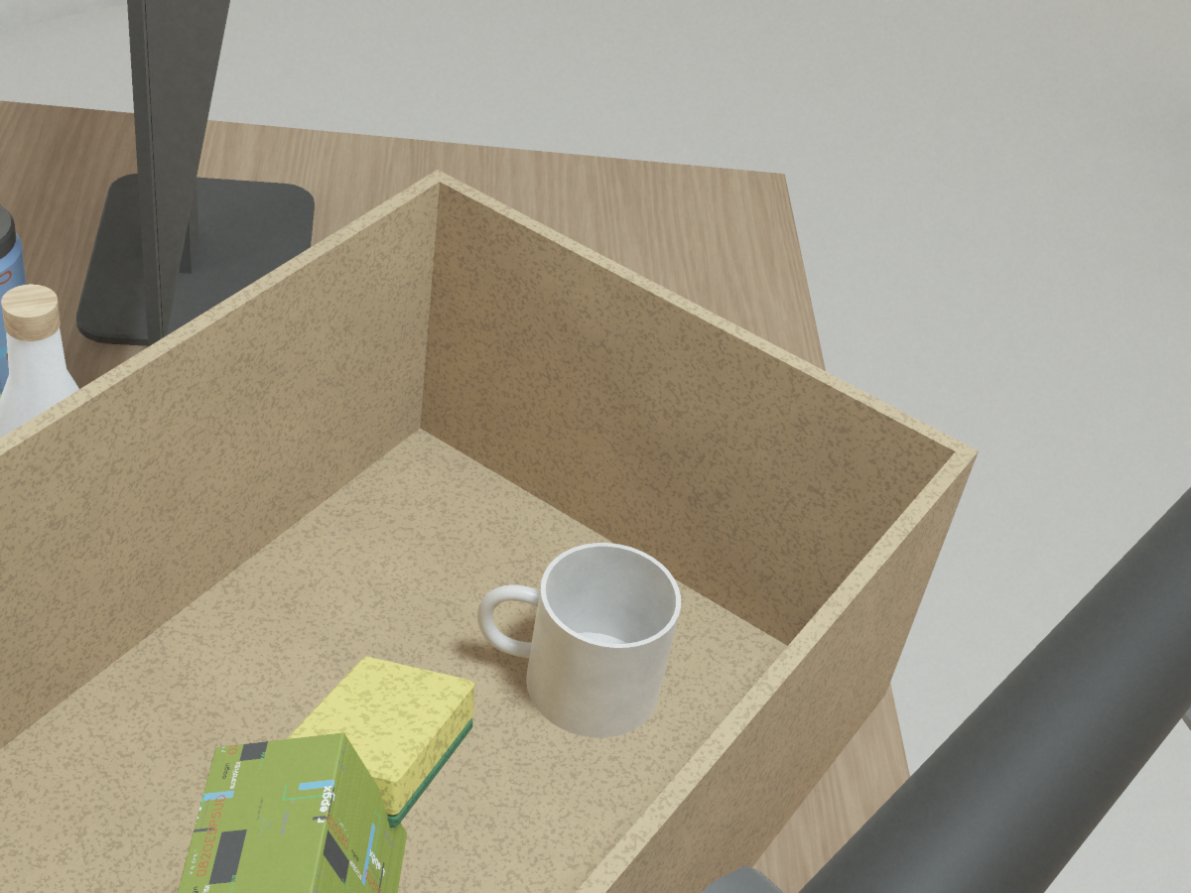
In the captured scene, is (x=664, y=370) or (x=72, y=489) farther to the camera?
(x=664, y=370)

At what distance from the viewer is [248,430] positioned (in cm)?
105.4

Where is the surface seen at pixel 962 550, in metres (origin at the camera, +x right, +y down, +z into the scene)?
(0.566, 0.160, 2.607)

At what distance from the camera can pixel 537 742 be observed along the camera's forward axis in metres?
1.049

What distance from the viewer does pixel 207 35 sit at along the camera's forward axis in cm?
127.6

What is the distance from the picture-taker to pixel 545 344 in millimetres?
1124

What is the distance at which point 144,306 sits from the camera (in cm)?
130.0

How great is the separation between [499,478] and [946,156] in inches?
97.08

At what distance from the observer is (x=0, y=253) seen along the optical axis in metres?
1.110

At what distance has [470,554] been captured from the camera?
1160 millimetres

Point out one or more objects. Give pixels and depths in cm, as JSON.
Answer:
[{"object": "mug", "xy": [599, 610], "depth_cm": 110.2}, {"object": "monitor", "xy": [169, 154], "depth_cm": 107.6}]

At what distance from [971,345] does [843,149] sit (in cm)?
63.3

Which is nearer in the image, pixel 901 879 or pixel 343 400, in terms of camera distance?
pixel 901 879

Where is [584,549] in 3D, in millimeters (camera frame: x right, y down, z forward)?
(-7, 64, 1058)

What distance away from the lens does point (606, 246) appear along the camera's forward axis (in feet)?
4.774

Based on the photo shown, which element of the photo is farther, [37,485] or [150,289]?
[150,289]

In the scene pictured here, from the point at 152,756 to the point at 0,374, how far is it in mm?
319

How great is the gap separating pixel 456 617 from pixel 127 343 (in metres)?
0.361
